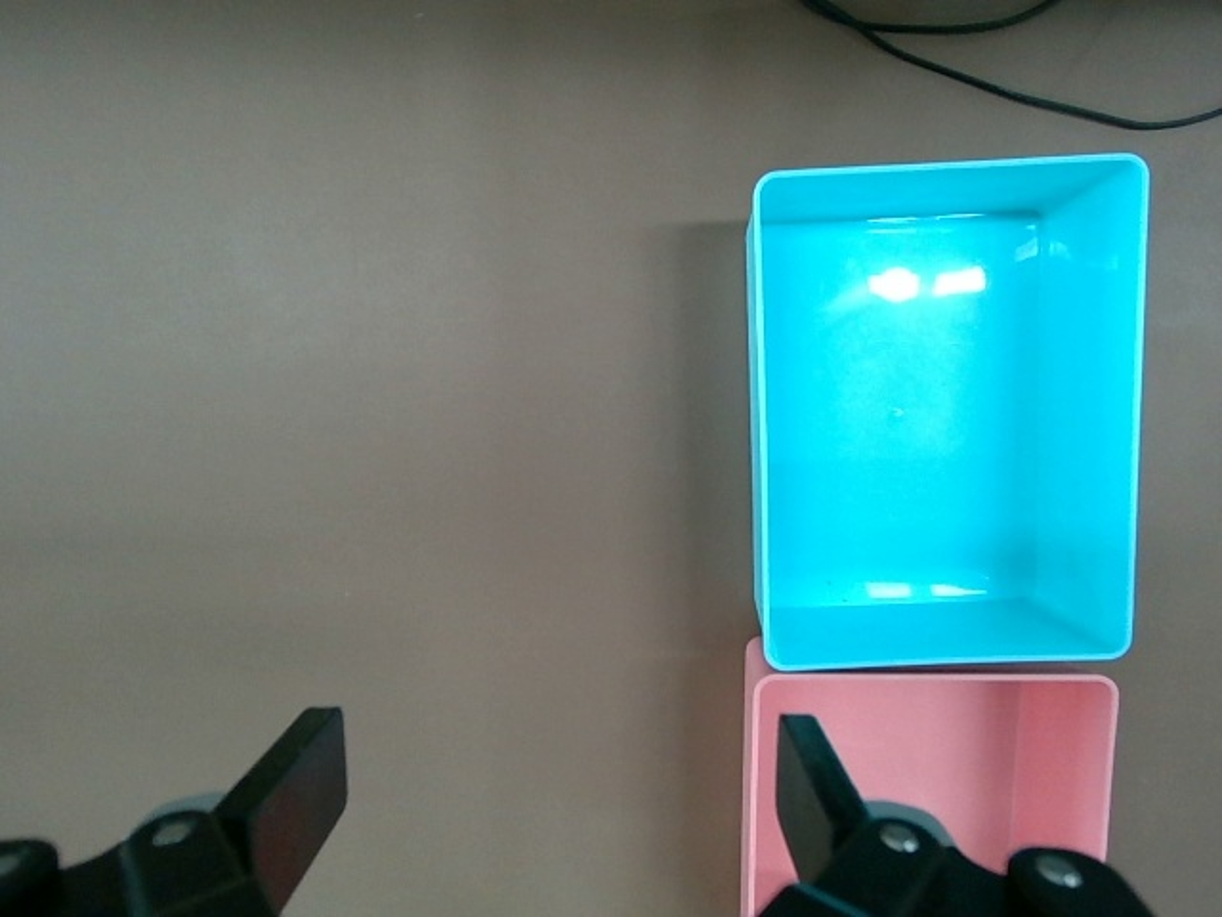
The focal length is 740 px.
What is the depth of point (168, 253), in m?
0.57
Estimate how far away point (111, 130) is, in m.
0.56
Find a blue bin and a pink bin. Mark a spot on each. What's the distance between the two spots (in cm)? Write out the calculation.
Blue bin: at (944, 310), depth ≈ 55.7 cm
Pink bin: at (1003, 753), depth ≈ 58.9 cm
Offset across the image ≈ 35.5 cm
Depth offset = 58.9 - 55.7 = 3.2 cm
Straight-line distance = √(offset across the image² + depth offset²) = √(35.5² + 3.2²) = 35.6 cm
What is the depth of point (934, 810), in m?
0.60
